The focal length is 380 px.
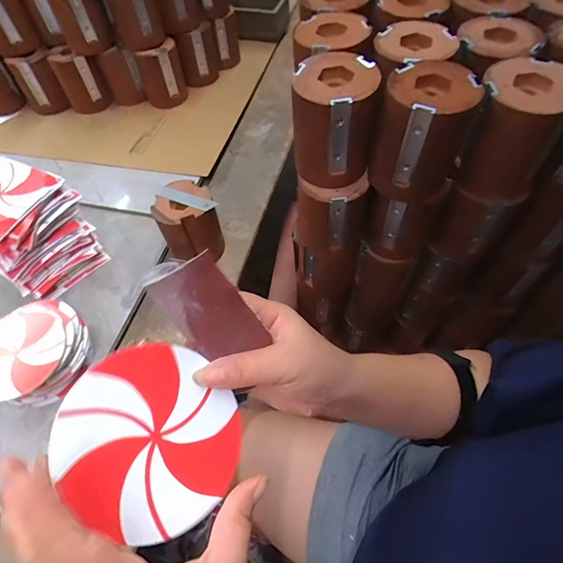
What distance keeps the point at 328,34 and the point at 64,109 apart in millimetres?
597

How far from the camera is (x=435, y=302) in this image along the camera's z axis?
573 mm

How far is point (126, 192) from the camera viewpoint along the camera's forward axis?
61.5cm

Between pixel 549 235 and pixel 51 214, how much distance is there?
22.96 inches

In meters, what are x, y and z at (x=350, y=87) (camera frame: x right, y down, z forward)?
(0.060, -0.170, 0.336)

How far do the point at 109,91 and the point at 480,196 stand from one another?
0.70 meters

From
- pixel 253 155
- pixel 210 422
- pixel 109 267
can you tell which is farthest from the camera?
pixel 253 155

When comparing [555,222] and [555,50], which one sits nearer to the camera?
[555,50]

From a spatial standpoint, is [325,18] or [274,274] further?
[274,274]

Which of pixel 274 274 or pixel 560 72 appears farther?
pixel 274 274

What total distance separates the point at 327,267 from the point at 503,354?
0.24 m

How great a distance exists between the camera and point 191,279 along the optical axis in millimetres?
218

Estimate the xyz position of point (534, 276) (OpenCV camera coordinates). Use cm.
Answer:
(31.1, -0.6, 47.1)

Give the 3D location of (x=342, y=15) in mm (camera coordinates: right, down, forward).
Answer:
(63, -275, 397)

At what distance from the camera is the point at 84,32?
65.7 centimetres

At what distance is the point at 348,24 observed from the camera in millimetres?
389

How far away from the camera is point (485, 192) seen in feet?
1.25

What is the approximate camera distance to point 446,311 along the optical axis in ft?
1.94

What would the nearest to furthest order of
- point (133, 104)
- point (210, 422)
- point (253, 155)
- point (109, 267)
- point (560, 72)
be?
1. point (210, 422)
2. point (560, 72)
3. point (109, 267)
4. point (253, 155)
5. point (133, 104)

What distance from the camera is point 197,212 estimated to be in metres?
0.48

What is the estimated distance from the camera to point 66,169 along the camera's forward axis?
0.66 meters

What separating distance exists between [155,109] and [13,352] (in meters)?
0.54

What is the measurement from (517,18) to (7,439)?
688mm
